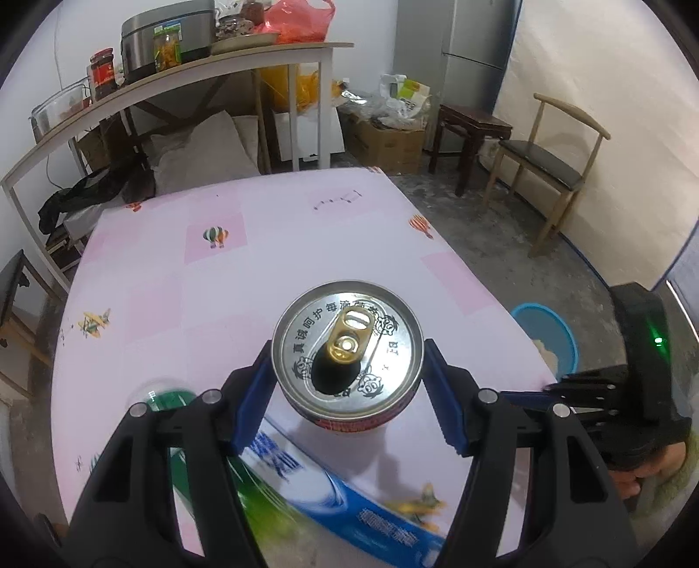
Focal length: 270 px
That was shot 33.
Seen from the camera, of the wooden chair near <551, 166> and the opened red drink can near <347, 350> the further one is the wooden chair.
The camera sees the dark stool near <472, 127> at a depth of 104cm.
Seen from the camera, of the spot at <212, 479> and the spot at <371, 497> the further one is the spot at <371, 497>.
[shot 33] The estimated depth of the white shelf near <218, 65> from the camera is 41cm.
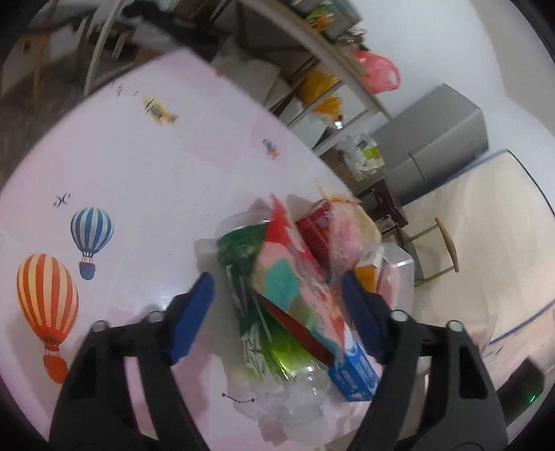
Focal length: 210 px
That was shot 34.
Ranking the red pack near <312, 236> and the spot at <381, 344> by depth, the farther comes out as the red pack near <312, 236>.
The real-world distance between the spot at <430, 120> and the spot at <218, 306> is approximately 218cm.
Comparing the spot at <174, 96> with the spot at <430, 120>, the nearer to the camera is the spot at <174, 96>.
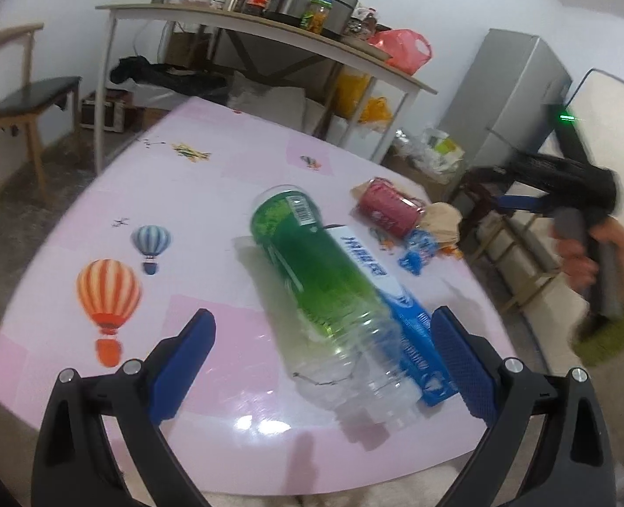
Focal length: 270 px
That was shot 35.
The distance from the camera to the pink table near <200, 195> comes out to 30cm.
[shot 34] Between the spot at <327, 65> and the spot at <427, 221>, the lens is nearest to the spot at <327, 65>.
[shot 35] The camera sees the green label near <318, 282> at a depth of 20cm.
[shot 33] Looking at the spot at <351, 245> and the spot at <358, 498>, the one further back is the spot at <351, 245>.
